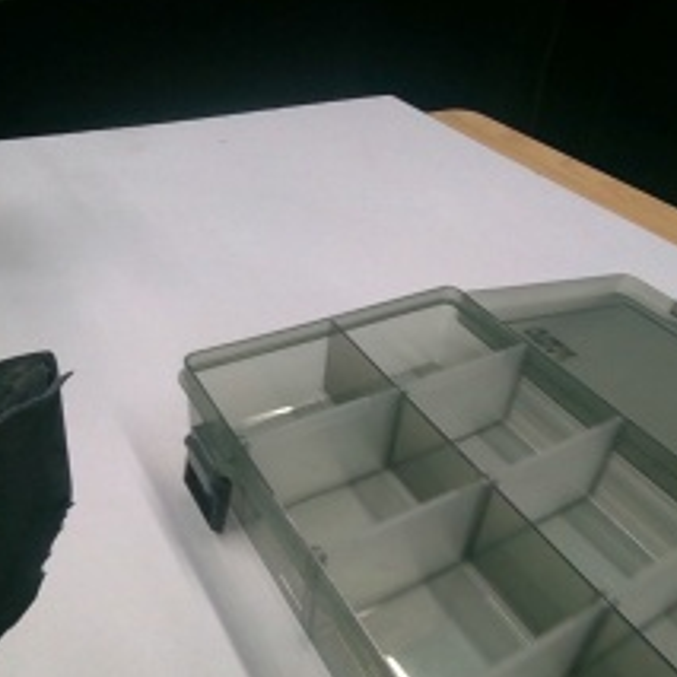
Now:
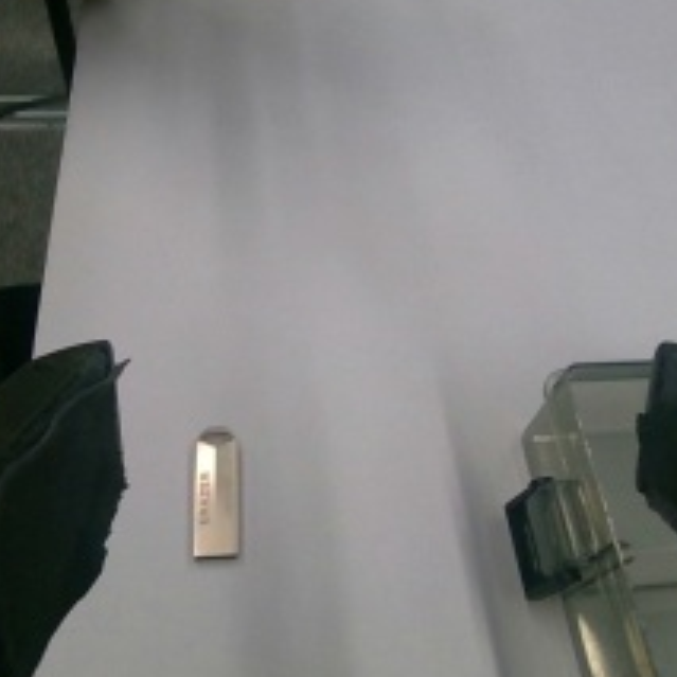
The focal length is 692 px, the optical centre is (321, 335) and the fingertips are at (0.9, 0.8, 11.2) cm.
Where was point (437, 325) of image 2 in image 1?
[112, 392]
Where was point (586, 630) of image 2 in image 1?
[254, 528]
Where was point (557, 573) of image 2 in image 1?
[215, 486]
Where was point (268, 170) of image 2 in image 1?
out of view
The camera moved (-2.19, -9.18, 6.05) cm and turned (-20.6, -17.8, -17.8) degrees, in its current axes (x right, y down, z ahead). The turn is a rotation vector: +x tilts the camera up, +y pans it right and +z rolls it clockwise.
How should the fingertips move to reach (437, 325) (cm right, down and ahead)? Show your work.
Same point in image 1: (112, 392)
Lens distortion: small
Without the rotation = (112, 392) rotated by (20.6, 17.8, 17.8) degrees = (359, 108)
Shift in y = 108 - 325 = -217 px
Pixels from centre = 108 - 335 = -227 px
Depth = (focal length * move down - pixels from centre * move ahead) / shift = (692 * (-9.18) - (-227) * 6.05) / (-217) = (-6352.56 - (-1373.35)) / (-217) = -4979.21 / (-217) = 22.9 cm
Right of the camera = (x - centre x) * depth / focal length = (437 - 321) * 22.9 / 692 = 3.8 cm
Down from the camera = (y - centre y) * depth / focal length = (325 - 335) * 22.9 / 692 = -0.3 cm
From the fingertips = (right, down, depth) - fingertips = (3.8, -0.3, 22.9) - (0.9, 0.8, 11.2) = (2.9, -1.1, 11.7) cm
Between the fingers? no
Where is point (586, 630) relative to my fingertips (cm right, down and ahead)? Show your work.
Same point in image 1: (254, 528)
Lens distortion: small
Without the rotation = (254, 528) rotated by (20.6, 17.8, 17.8) degrees = (452, 281)
Shift in y = 281 - 630 = -349 px
Pixels from centre = 281 - 335 = -54 px
Depth = (focal length * move down - pixels from centre * move ahead) / shift = (692 * (-9.18) - (-54) * 6.05) / (-349) = (-6352.56 - (-326.7)) / (-349) = -6025.86 / (-349) = 17.3 cm
Right of the camera = (x - centre x) * depth / focal length = (586 - 321) * 17.3 / 692 = 6.6 cm
Down from the camera = (y - centre y) * depth / focal length = (630 - 335) * 17.3 / 692 = 7.4 cm
From the fingertips = (right, down, depth) - fingertips = (6.6, 7.4, 17.3) - (0.9, 0.8, 11.2) = (5.7, 6.6, 6.1) cm
Between the fingers? no
